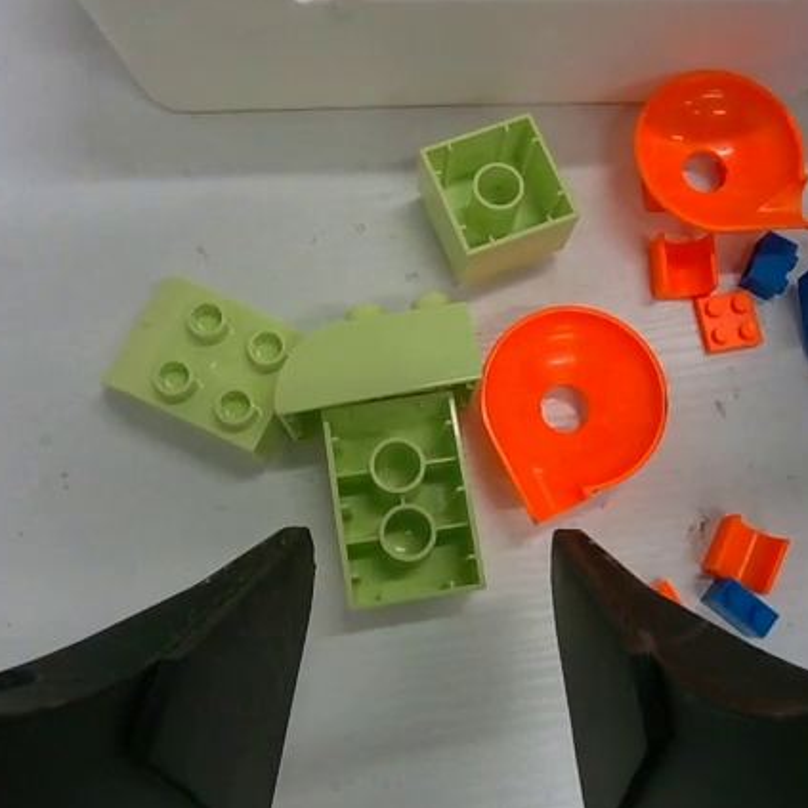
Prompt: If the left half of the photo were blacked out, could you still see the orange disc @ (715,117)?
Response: yes

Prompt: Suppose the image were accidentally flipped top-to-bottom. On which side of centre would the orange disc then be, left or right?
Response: right

